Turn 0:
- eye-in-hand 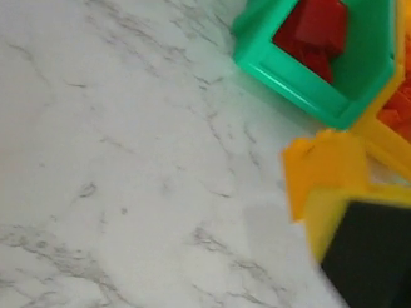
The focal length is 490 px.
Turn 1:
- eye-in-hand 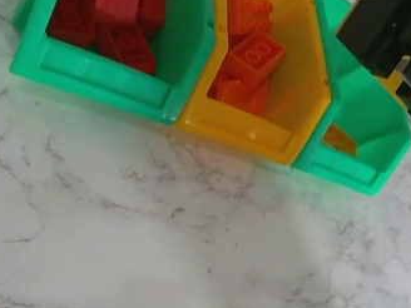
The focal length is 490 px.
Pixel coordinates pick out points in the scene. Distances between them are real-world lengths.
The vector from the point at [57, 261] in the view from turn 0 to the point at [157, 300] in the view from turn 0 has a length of 0.068m.
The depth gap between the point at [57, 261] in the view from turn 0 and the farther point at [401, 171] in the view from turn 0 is 0.186m.
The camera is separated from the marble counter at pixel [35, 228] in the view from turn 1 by 0.294m.
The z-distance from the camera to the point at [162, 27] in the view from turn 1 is 0.387m.
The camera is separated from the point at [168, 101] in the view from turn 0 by 0.361m.
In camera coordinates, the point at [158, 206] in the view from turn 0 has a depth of 0.327m.
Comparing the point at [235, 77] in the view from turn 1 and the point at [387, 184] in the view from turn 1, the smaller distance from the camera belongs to the point at [235, 77] in the view from turn 1.
